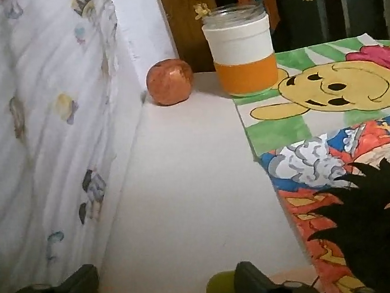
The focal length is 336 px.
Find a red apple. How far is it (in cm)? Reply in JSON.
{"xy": [169, 82], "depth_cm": 41.9}
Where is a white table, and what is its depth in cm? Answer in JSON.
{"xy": [198, 193], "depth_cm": 27.2}
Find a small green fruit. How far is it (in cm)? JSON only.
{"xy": [223, 291], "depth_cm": 16.4}
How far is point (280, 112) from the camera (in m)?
0.346
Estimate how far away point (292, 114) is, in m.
0.332
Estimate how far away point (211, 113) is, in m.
0.391
